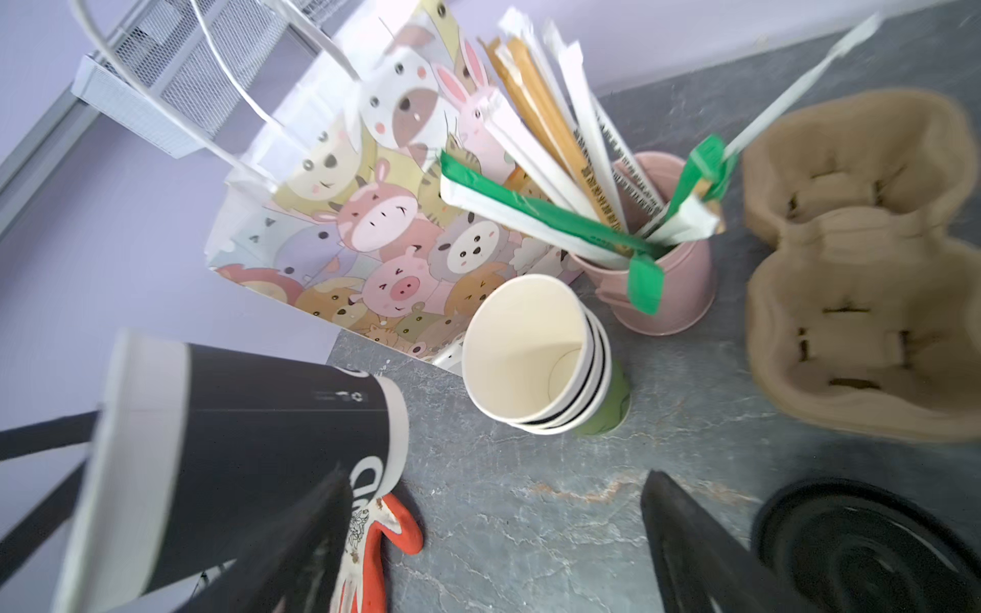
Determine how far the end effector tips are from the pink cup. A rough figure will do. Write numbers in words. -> Twenty-two centimetres
